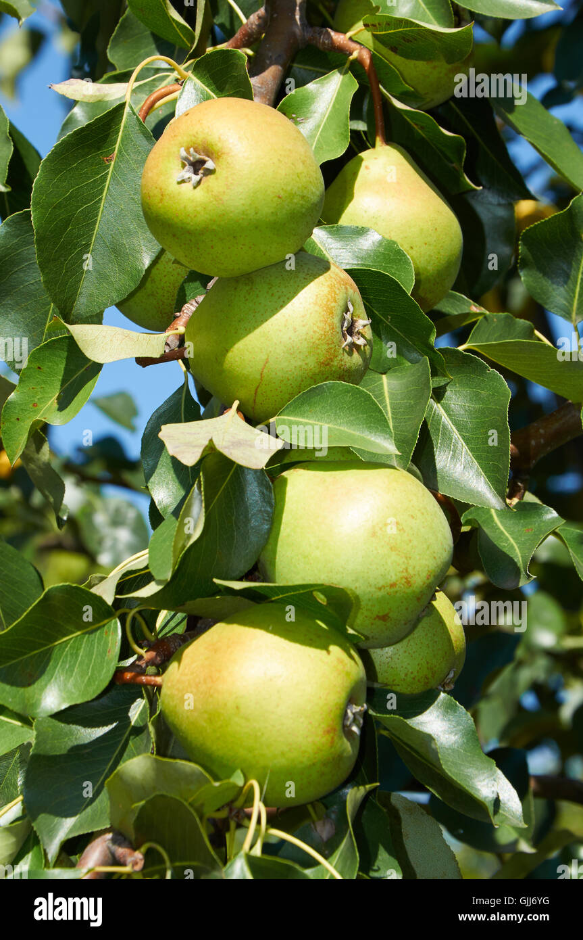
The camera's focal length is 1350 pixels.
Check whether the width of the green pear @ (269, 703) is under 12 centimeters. Yes.
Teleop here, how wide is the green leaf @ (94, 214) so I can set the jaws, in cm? 4.3 centimeters.
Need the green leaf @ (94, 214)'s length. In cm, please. 8.0 centimeters.
